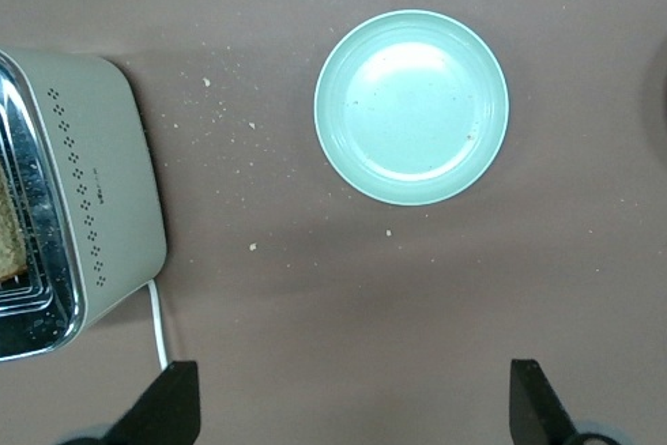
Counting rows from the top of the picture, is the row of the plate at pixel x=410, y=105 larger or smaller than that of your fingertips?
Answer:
Smaller
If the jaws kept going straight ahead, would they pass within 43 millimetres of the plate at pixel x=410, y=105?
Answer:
Nope
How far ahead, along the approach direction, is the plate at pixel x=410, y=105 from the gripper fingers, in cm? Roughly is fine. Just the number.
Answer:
40
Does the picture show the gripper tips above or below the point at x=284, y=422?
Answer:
Above
